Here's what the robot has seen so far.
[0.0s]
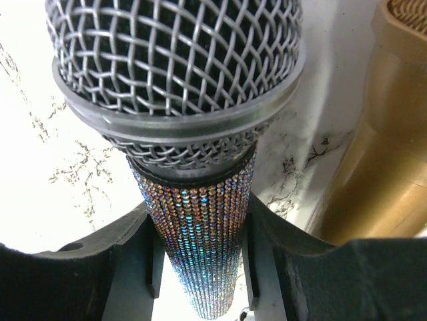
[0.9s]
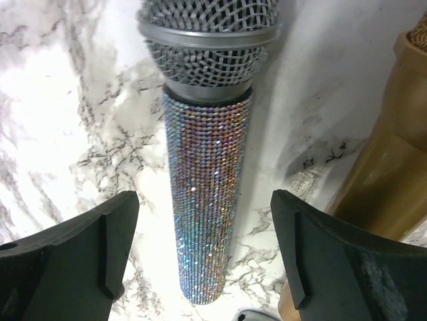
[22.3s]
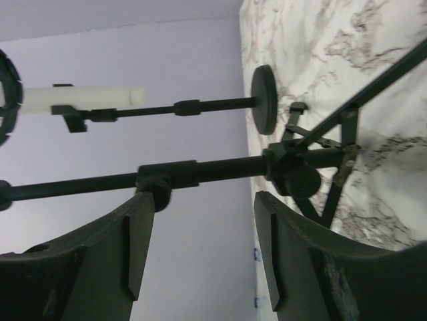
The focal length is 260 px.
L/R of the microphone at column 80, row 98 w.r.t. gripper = Left
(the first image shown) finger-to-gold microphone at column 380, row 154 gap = 0.09 m
